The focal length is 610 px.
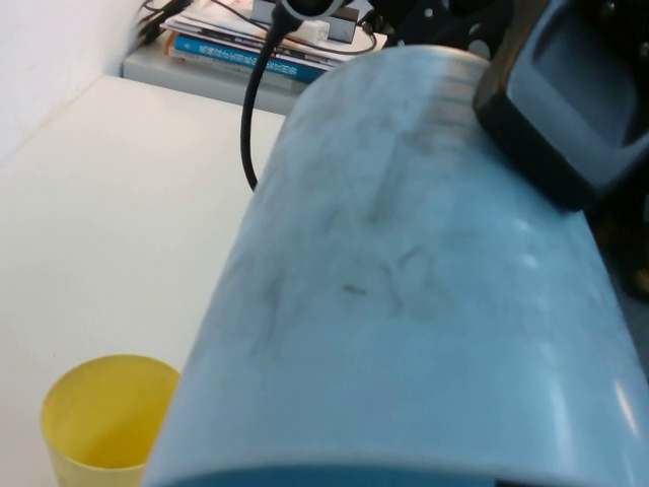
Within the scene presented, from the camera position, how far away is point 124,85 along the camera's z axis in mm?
1041

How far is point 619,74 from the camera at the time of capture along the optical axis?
0.137 m

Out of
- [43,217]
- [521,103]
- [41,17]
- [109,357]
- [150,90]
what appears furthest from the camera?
[150,90]

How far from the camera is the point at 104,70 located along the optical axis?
1.042m

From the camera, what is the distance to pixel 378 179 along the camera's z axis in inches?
4.22

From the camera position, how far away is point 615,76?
5.34 inches

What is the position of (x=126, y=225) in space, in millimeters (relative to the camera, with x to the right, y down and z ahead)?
(-215, -29, 680)

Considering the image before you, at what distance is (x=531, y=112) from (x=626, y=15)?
0.154ft

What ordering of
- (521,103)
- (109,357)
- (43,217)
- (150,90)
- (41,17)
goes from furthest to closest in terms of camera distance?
1. (150,90)
2. (41,17)
3. (43,217)
4. (109,357)
5. (521,103)

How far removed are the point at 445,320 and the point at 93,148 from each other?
32.12 inches

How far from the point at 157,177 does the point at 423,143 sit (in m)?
0.716

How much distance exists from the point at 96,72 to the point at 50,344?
640 mm

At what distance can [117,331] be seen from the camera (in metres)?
0.536

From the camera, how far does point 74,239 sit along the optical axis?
0.643 m

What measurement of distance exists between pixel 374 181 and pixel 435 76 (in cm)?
3.8

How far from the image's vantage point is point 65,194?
2.350 feet

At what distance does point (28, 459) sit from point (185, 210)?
1.195 ft

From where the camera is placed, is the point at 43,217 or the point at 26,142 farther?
the point at 26,142

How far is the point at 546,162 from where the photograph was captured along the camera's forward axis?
0.117 m

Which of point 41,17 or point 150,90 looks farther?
point 150,90

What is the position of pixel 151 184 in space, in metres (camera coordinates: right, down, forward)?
(-0.212, -0.085, 0.770)

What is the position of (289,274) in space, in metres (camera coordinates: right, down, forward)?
(-0.005, 0.004, 0.103)

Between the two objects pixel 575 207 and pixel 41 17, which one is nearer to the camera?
pixel 575 207
